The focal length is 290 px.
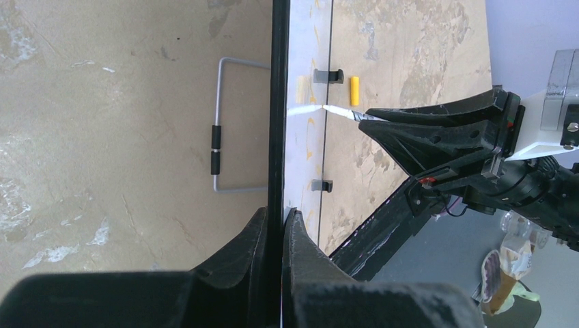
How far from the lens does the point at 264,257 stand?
9.6 centimetres

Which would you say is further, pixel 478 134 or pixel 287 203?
pixel 478 134

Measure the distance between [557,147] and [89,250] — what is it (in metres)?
0.405

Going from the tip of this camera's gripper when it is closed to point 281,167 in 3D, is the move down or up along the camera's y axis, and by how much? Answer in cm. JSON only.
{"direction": "up", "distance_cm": 2.4}

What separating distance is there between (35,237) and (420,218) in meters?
0.603

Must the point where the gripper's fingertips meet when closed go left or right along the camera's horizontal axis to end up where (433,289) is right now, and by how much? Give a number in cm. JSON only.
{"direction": "right", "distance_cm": 2.4}

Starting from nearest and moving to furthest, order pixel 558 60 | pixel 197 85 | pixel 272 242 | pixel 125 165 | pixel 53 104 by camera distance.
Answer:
1. pixel 272 242
2. pixel 558 60
3. pixel 53 104
4. pixel 125 165
5. pixel 197 85

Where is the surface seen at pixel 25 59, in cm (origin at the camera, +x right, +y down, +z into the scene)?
(-21.7, -8.6, 23.5)

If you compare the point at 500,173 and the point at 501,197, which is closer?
the point at 500,173

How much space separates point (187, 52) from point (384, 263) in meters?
0.492

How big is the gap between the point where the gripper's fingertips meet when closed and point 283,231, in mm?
34

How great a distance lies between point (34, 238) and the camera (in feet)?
0.852

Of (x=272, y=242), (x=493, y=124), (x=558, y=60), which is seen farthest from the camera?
(x=493, y=124)

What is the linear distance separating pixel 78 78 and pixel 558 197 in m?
0.428

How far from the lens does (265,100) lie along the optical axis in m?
0.361

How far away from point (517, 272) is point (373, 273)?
0.631 meters

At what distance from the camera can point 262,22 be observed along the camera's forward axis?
33.9cm

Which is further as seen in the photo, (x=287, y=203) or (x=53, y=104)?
(x=53, y=104)

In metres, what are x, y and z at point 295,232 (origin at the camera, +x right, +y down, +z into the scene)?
(0.000, 0.024, 0.107)

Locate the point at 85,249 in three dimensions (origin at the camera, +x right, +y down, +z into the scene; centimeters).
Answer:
(-20.3, 8.0, 28.3)

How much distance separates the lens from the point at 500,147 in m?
0.223

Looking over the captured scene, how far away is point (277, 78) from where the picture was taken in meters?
0.105

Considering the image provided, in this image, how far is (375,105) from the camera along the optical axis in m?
0.476

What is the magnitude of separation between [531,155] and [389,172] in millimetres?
305

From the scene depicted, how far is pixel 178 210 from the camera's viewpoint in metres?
0.327

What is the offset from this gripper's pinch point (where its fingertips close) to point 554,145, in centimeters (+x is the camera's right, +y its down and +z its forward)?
(18.9, -3.9, 5.3)

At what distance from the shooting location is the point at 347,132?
0.450 m
